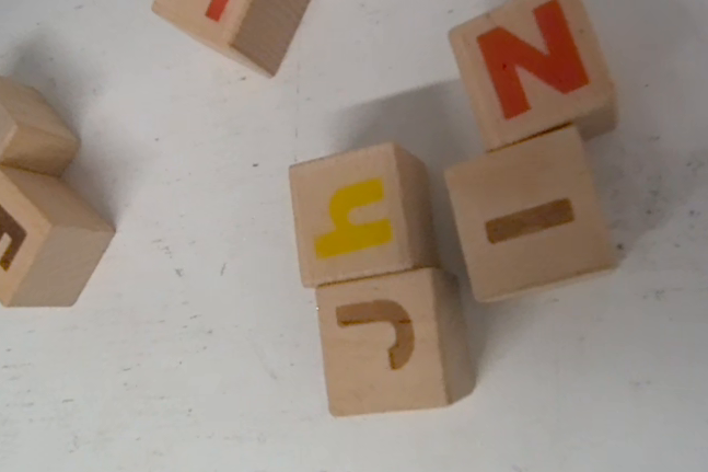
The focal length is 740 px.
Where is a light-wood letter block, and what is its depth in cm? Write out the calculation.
Location: (533, 229)
Endpoints: (508, 145), (548, 286)
Size in the image = sqrt((548 - 508)^2 + (286 - 145)^2) = 147 px
True size ≈ 3.0 cm
Depth = focal length * true size / size in the image = 740 * 3.0 / 147 = 15.1 cm
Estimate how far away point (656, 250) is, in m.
0.176
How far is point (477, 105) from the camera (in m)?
0.168
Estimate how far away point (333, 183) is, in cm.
18.0
